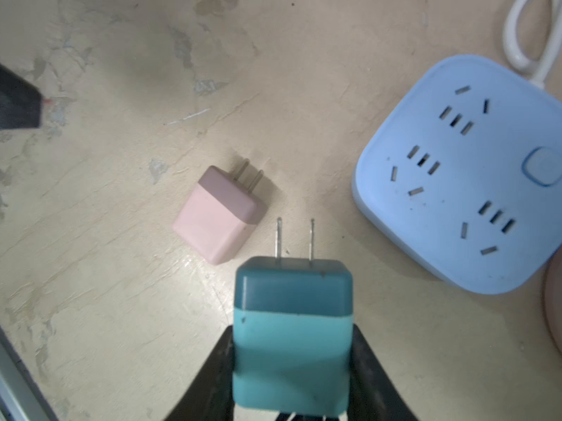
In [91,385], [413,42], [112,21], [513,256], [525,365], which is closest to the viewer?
[513,256]

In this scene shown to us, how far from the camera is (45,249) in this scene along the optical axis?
0.198m

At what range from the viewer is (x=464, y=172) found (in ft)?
0.377

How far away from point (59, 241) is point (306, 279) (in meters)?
0.220

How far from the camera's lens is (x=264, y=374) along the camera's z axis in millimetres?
77

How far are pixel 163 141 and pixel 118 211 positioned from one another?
0.061 meters

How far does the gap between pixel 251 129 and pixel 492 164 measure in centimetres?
14.3

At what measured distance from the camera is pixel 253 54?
177mm

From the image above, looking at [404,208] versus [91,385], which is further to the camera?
[91,385]

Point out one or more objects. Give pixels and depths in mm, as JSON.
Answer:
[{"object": "pink plastic plug", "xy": [217, 214], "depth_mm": 143}, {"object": "two-tone teal plastic plug", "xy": [292, 320], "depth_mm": 76}, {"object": "square light-blue power strip", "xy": [482, 175], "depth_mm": 113}]

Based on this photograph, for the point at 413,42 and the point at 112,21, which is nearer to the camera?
the point at 413,42

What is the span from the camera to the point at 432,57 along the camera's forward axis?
15.1 centimetres

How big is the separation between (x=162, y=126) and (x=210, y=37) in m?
0.075

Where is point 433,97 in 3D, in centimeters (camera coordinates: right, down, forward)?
(8.0, -5.6, 12.1)

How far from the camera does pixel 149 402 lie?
16.9 centimetres

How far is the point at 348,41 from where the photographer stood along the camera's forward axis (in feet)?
0.536

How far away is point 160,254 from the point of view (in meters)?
0.178

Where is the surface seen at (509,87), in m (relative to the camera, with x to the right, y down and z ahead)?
(0.115, -0.058, 0.114)
